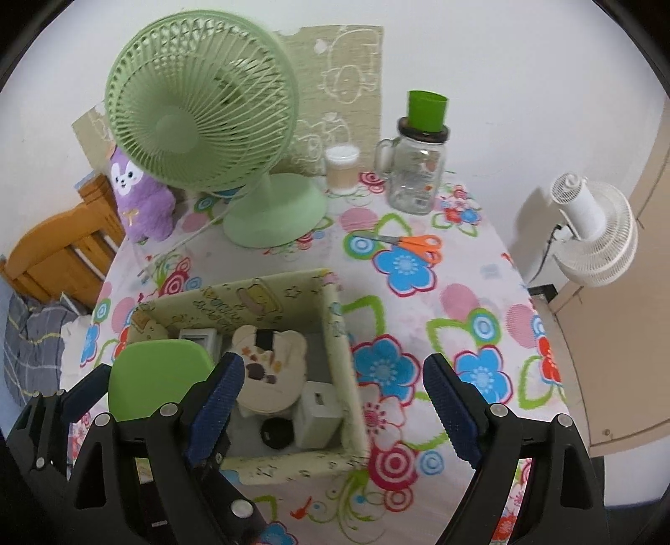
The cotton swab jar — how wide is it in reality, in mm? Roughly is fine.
51 mm
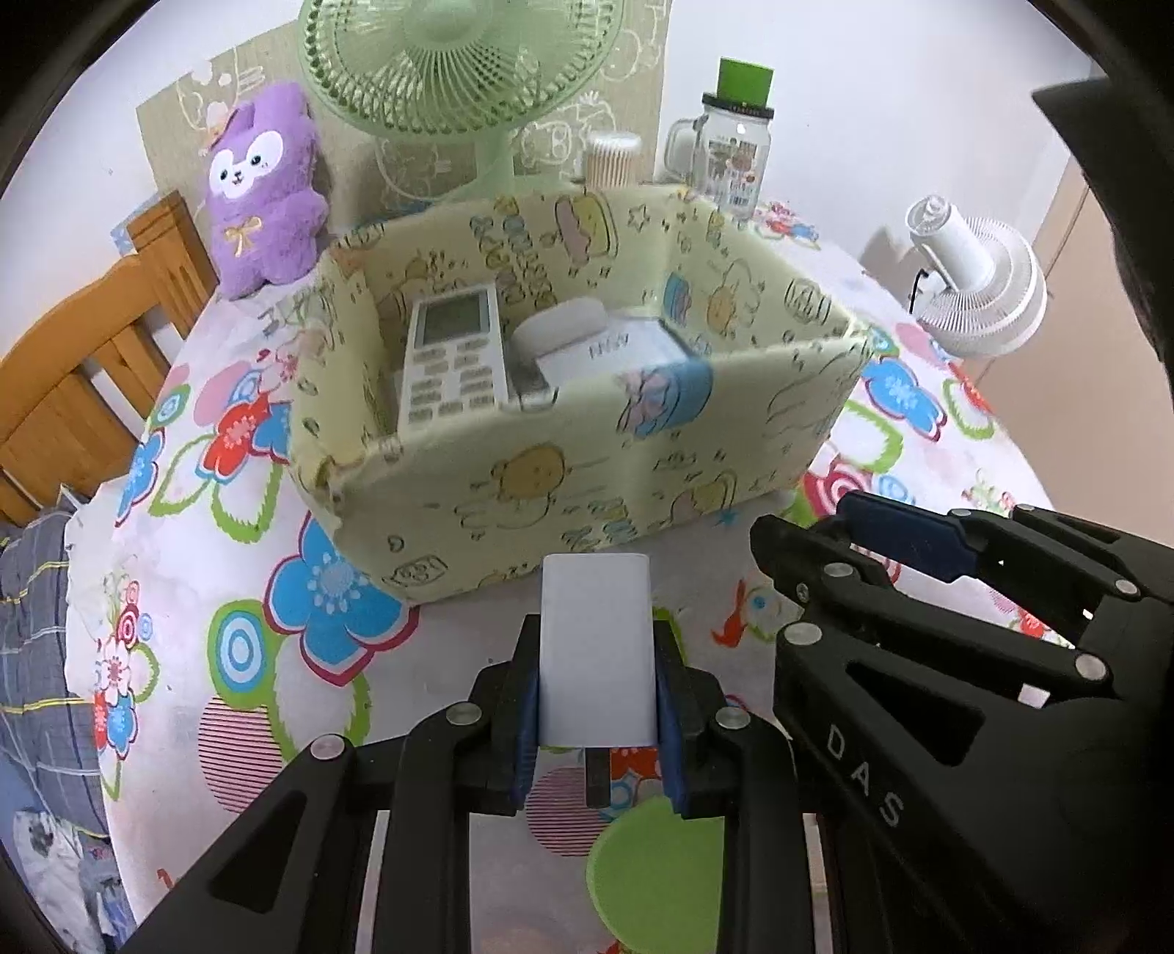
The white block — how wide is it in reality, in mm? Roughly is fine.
25 mm
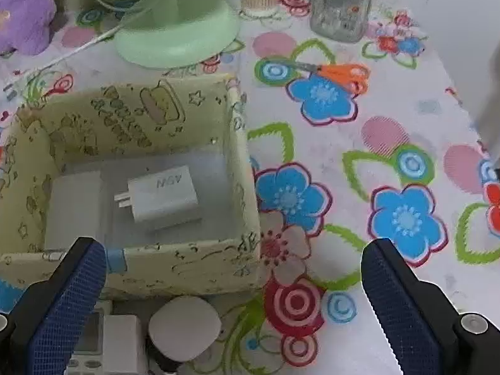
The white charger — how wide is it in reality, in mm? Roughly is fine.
58 mm
